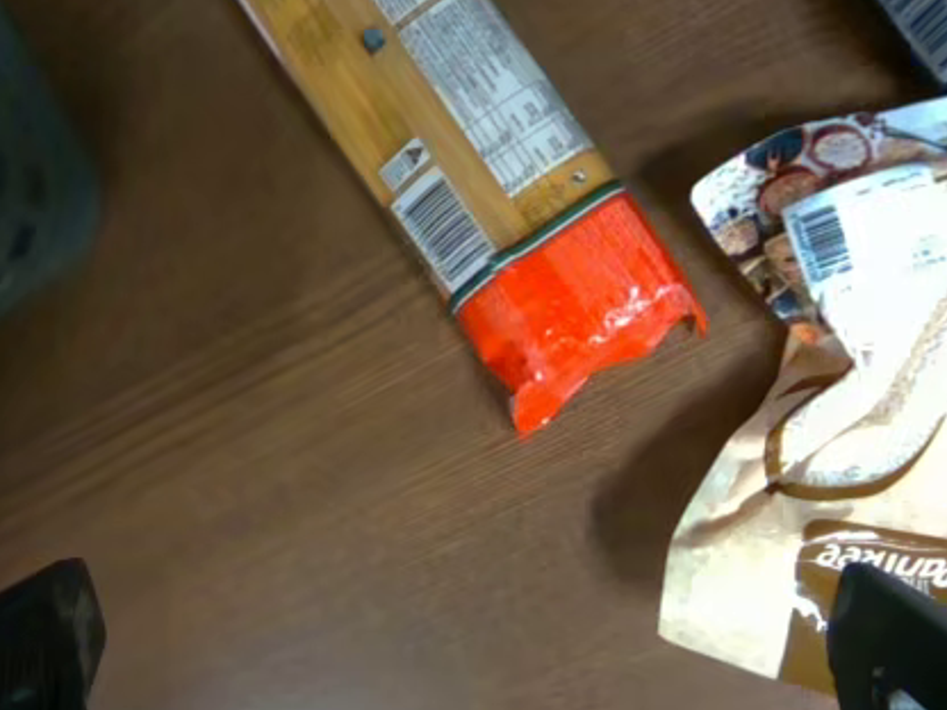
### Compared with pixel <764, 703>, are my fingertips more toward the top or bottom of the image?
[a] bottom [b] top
b

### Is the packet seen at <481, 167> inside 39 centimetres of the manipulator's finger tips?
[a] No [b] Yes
b

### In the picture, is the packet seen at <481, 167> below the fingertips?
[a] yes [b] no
b

